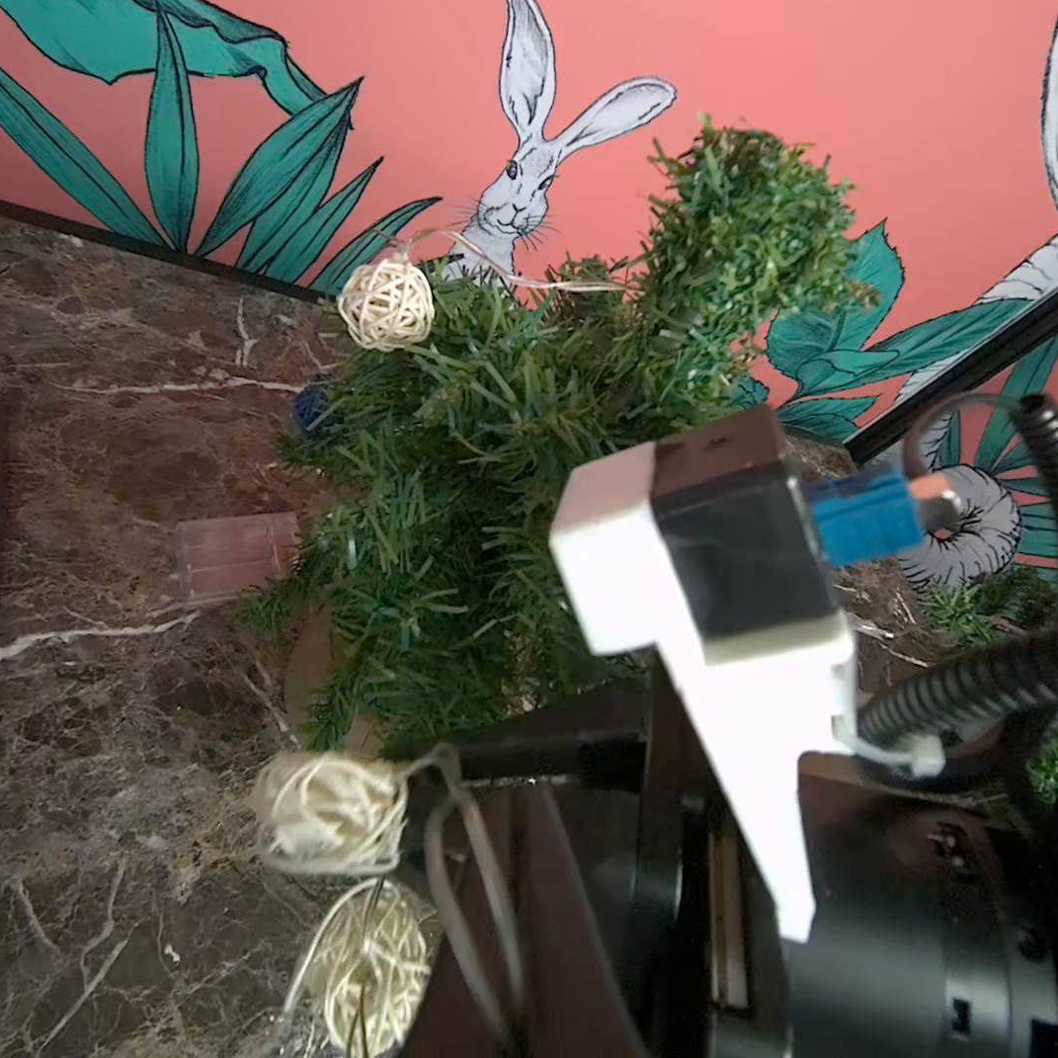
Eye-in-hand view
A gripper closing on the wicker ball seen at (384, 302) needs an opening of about 1.2 in.
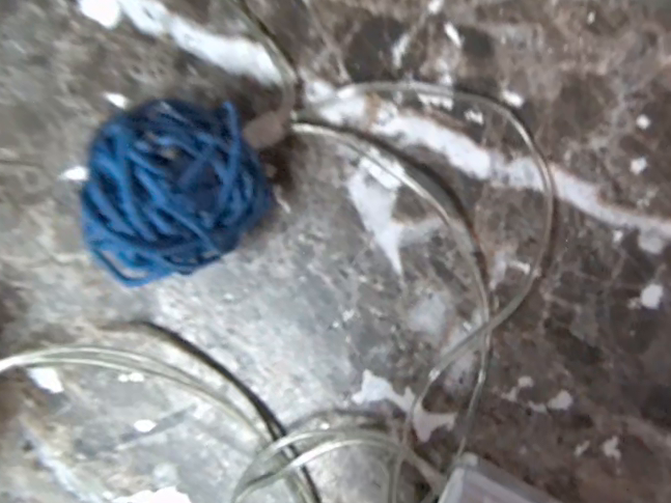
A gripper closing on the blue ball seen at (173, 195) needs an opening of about 1.2 in.
